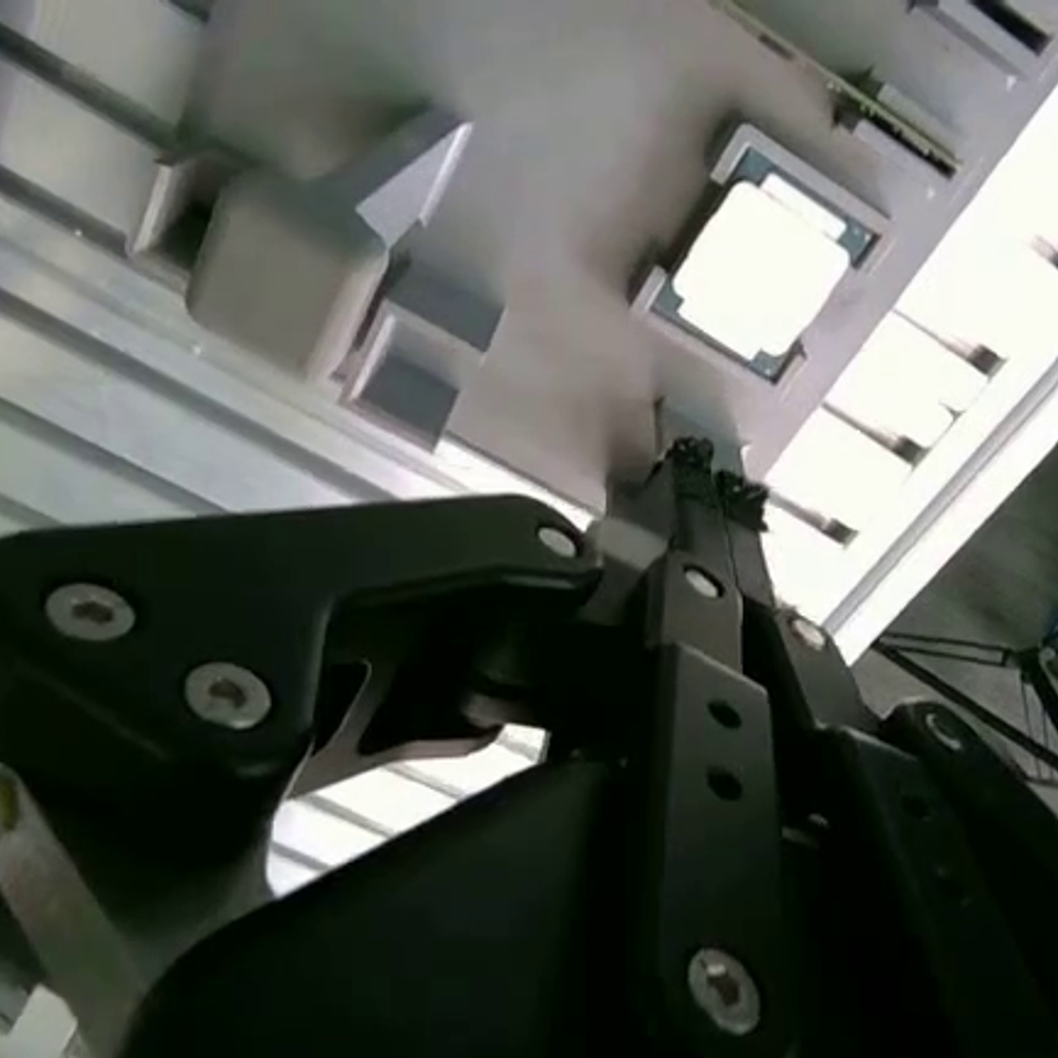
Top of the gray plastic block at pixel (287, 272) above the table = 5.6 in
